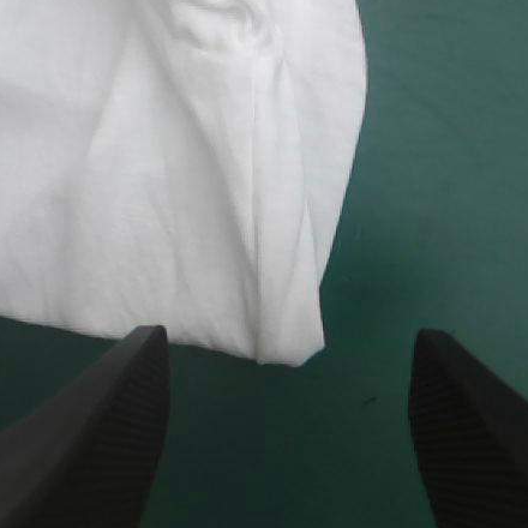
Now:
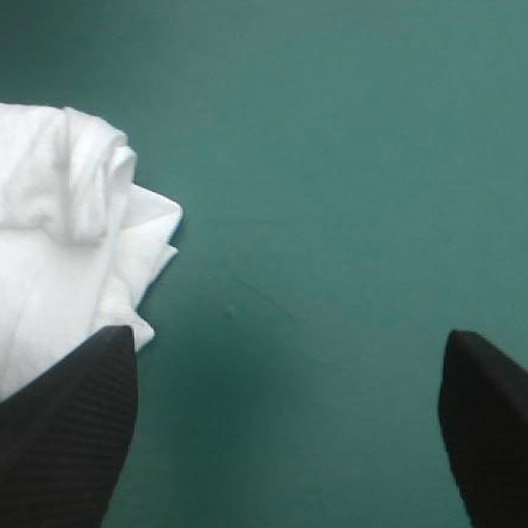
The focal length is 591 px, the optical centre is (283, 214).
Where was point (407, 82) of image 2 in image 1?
out of view
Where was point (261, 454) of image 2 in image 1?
[509, 57]
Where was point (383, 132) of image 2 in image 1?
out of view
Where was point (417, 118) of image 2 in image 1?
out of view
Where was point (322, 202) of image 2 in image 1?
out of view
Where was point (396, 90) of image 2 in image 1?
out of view
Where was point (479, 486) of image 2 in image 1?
on the gripper
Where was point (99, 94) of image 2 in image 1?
out of view
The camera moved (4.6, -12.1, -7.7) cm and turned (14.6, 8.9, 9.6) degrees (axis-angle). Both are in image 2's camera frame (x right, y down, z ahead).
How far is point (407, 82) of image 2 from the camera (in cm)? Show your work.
In image 1: out of view, so can't triangulate
Estimated depth ≈ 32.2 cm
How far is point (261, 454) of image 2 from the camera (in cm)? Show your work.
In image 1: (509, 57)
Lens distortion: small
Corrected for the turn = (509, 57) rotated by (-14.6, -8.9, -9.6) degrees = (388, 189)
Parallax in y = 189 - 454 = -265 px
Pixels from centre = 189 - 214 = -25 px
Depth = (focal length × move down - pixels from centre × move ahead) / parallax = (591 × (-12.1) - (-25) × (-7.7)) / (-265) = (-7151.1 - 192.5) / (-265) = -7343.6 / (-265) = 27.7 cm
